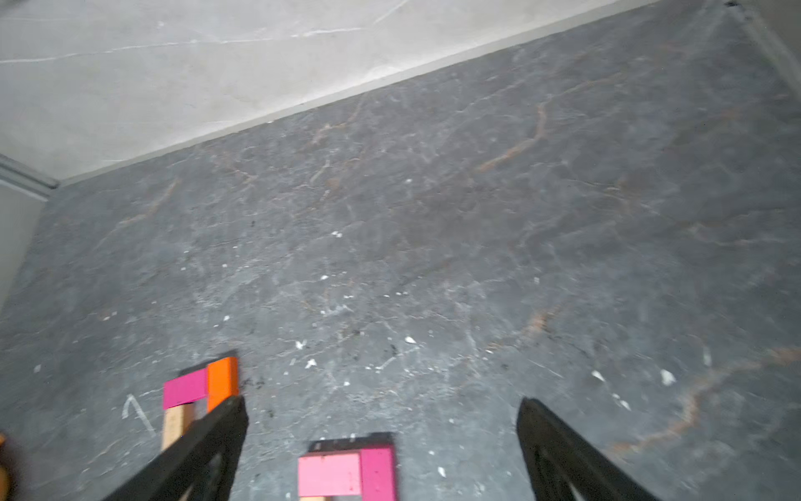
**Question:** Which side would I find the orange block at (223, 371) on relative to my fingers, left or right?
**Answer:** left

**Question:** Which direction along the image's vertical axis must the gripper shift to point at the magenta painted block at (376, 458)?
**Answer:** down

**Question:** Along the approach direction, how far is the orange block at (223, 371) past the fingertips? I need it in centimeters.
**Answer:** 16.0 cm

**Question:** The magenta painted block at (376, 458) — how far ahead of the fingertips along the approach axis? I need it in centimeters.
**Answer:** 8.2 cm

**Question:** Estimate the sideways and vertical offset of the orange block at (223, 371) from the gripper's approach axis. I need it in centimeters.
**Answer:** left by 18.3 cm and down by 16.4 cm

